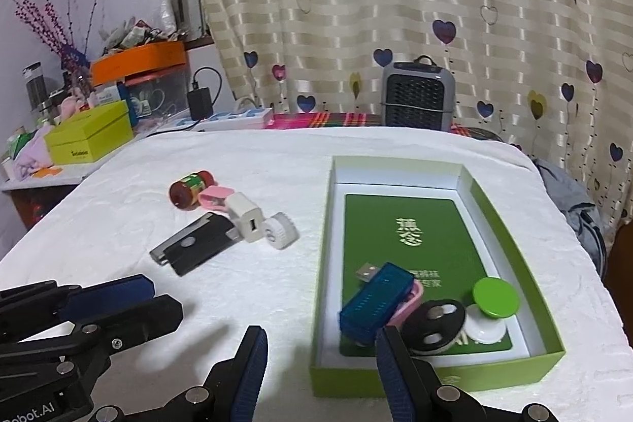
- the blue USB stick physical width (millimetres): 24
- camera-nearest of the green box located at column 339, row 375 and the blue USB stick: green box
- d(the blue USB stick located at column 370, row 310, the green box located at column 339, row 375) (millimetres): 43
